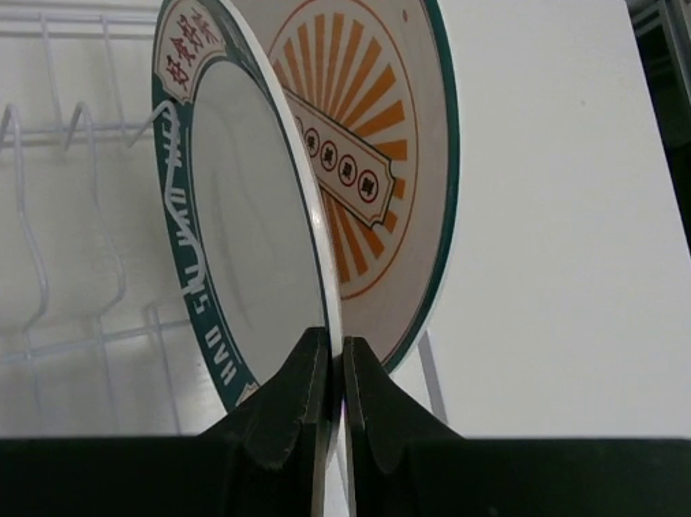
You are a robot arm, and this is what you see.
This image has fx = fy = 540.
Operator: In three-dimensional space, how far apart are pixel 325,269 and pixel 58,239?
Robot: About 8.3 in
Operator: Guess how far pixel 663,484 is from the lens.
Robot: About 1.2 in
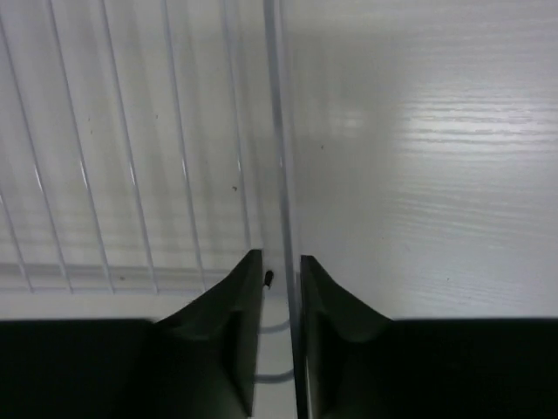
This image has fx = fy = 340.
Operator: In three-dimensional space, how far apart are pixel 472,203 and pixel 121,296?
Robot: About 9.0 in
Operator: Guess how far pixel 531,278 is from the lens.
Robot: About 6.8 in
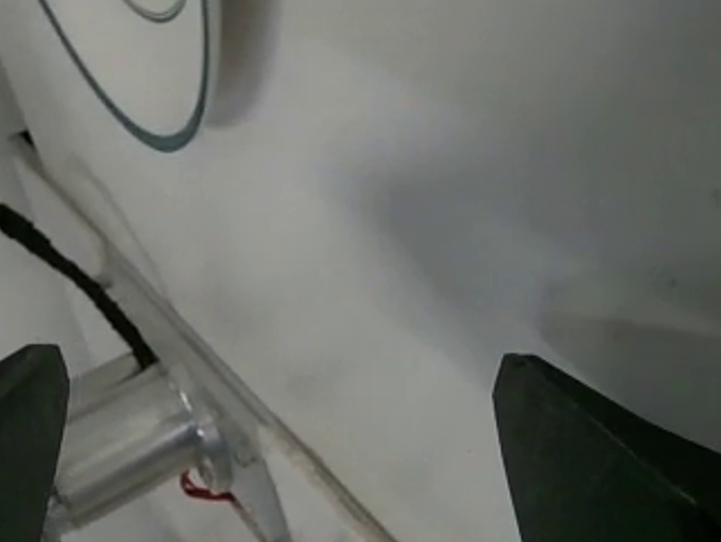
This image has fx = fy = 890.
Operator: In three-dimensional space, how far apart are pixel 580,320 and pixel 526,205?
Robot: About 0.8 in
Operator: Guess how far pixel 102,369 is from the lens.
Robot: About 16.5 in
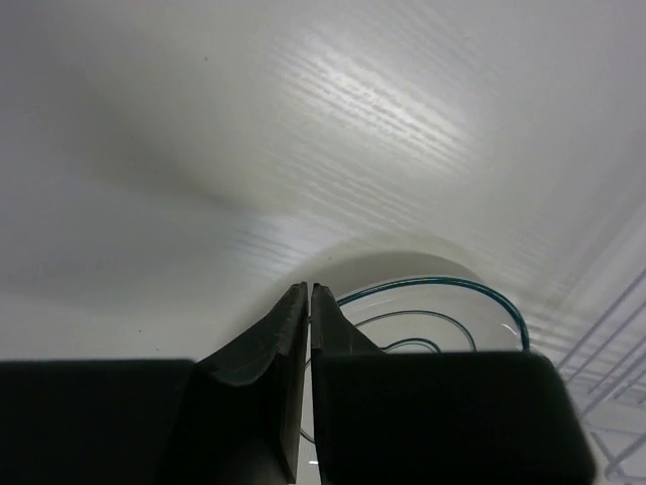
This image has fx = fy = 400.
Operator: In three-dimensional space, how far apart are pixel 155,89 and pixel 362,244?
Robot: About 4.1 in
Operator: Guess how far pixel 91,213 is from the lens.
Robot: About 5.9 in
